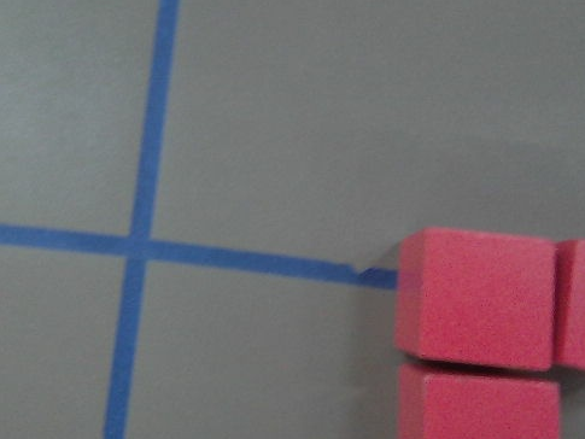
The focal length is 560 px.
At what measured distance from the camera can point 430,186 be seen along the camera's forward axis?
0.270m

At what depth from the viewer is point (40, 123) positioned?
0.895ft

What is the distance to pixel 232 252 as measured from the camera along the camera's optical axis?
26.4cm

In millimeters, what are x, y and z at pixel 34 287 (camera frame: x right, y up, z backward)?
(-121, -32, -260)

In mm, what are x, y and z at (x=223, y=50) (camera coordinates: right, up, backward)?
(-34, 84, -280)

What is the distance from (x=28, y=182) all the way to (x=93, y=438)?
124 mm

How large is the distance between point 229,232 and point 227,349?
0.055 m

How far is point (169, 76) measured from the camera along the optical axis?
0.912 feet

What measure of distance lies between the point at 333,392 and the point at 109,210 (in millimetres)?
136

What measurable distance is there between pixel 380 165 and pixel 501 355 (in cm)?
10.5

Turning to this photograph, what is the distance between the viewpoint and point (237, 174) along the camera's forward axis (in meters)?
0.270

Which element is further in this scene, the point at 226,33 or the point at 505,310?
the point at 226,33

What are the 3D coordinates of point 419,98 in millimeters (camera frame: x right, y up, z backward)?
(62, 59, -277)

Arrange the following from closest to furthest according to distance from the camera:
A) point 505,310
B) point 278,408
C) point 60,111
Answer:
point 505,310 → point 278,408 → point 60,111

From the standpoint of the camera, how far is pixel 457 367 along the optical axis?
0.226m

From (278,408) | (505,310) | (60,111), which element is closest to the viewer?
(505,310)

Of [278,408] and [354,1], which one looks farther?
[354,1]

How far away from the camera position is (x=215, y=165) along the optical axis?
0.271m

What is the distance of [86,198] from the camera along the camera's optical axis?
267mm

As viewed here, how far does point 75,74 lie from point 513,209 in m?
0.222

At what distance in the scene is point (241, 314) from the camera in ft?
0.852

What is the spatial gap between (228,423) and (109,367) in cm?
6.1

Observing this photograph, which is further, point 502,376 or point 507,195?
point 507,195
